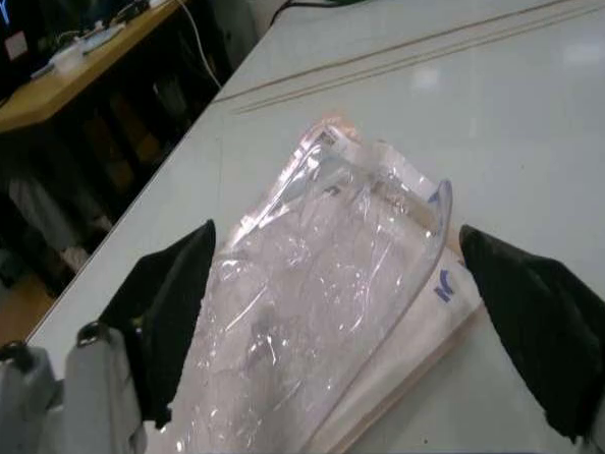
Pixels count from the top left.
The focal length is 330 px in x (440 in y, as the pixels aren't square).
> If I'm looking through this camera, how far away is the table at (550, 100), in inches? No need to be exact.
7 in
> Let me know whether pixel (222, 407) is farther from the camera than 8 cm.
Yes
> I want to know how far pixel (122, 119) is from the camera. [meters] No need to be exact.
2.14 m
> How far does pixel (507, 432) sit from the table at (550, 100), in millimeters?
141 mm
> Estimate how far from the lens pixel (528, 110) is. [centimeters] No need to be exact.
17 cm
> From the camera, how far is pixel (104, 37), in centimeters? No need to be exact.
111 cm
